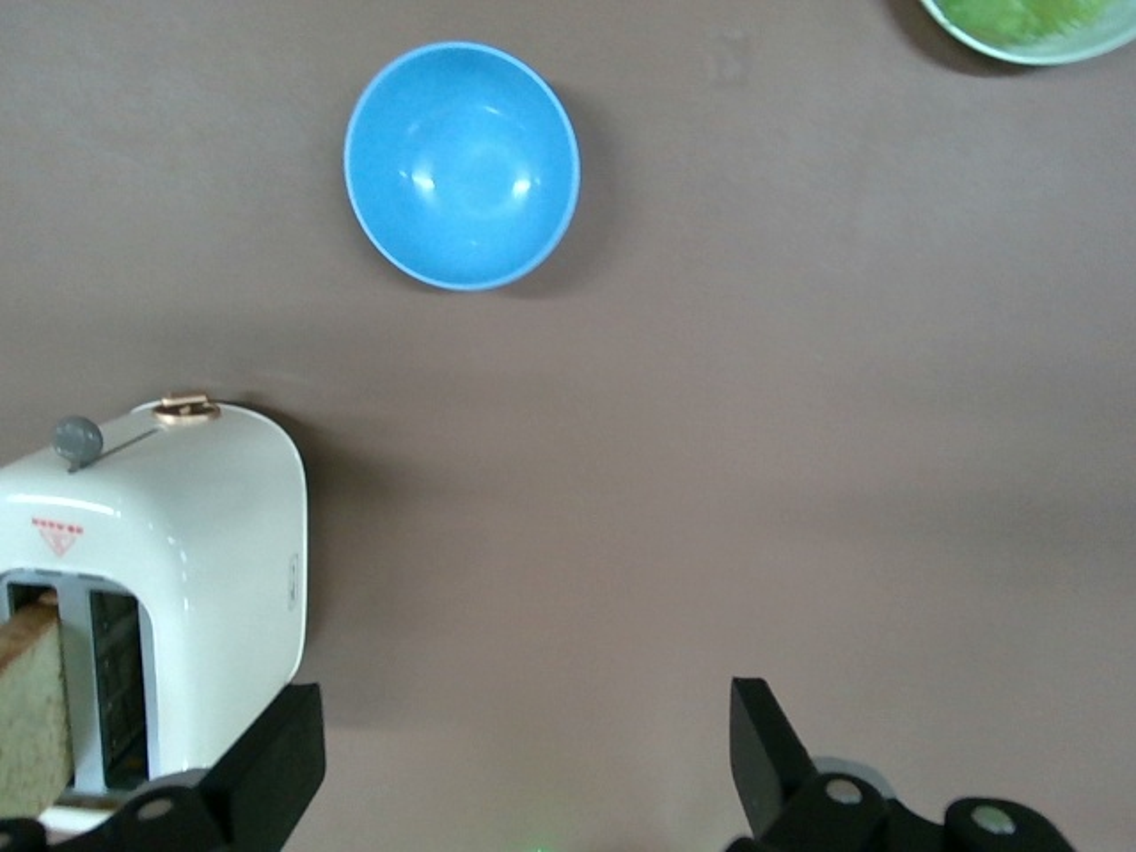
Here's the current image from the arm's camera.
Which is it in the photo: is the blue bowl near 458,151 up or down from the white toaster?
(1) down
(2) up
(2) up
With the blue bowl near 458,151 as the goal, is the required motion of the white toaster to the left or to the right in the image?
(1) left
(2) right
(2) right
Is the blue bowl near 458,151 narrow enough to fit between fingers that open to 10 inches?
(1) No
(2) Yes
(2) Yes
